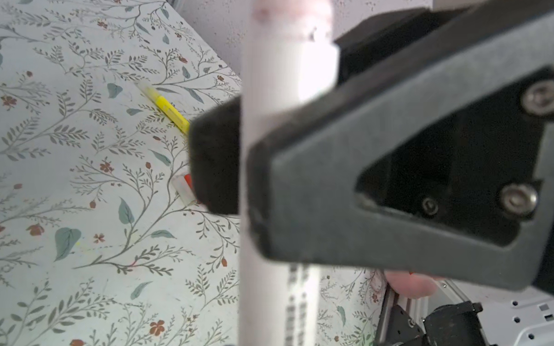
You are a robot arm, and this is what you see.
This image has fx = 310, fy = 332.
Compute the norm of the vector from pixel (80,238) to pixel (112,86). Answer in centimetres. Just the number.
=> 23.0
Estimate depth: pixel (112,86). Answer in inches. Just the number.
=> 18.4
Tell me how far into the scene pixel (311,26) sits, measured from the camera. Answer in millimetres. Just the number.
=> 47
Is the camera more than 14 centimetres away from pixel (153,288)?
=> yep
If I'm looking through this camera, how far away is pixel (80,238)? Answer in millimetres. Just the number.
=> 322
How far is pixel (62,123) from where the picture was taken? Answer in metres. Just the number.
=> 0.388
